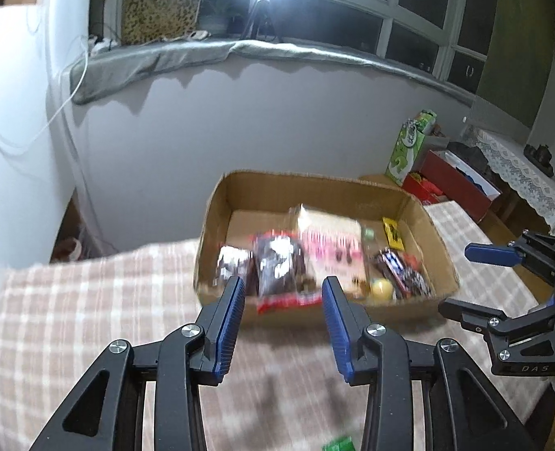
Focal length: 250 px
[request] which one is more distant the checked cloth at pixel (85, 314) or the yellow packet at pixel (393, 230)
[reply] The yellow packet
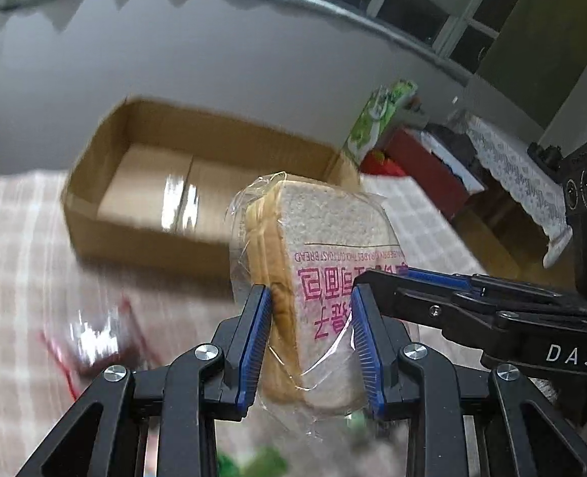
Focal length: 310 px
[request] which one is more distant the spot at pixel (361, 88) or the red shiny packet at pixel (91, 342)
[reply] The spot at pixel (361, 88)
